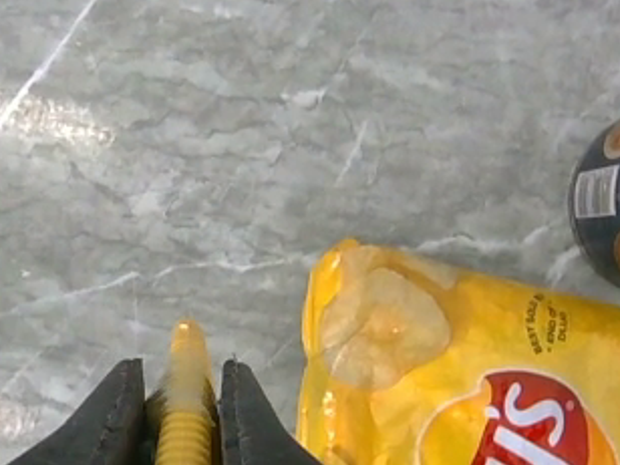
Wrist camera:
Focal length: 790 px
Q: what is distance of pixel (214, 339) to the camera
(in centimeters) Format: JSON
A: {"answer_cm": 32.1}
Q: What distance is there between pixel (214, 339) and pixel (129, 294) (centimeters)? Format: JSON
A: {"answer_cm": 3.9}
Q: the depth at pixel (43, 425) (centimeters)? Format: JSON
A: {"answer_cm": 31.6}
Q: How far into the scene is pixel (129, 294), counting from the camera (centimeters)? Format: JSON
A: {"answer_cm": 32.0}
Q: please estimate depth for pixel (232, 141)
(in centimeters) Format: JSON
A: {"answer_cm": 32.3}
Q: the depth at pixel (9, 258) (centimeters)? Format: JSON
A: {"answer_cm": 31.7}
